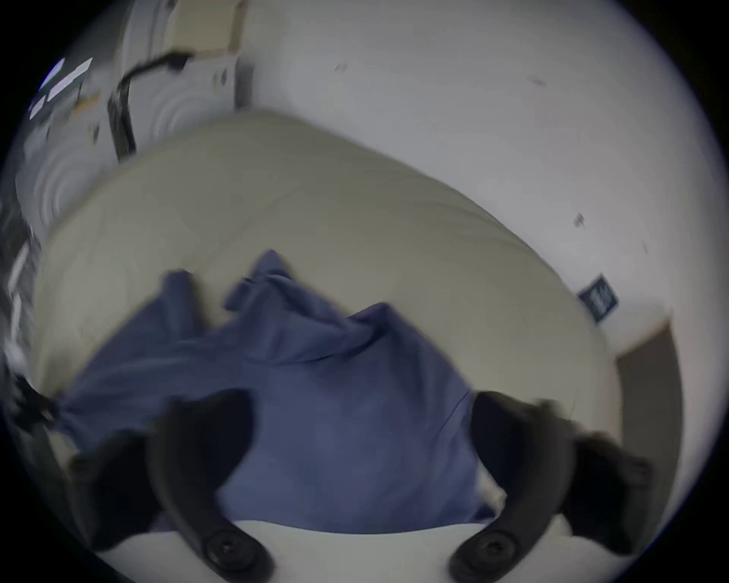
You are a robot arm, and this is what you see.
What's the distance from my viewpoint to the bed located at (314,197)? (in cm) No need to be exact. 37 centimetres
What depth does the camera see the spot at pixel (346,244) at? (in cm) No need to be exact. 32 centimetres
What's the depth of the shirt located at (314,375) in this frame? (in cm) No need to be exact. 21 centimetres
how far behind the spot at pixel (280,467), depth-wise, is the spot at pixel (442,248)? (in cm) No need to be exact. 23 centimetres
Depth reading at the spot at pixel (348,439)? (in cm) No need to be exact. 18 centimetres
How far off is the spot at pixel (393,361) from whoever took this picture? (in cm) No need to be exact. 22 centimetres
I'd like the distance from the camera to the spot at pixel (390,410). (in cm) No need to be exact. 19 centimetres
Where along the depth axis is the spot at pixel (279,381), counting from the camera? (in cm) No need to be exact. 19 centimetres
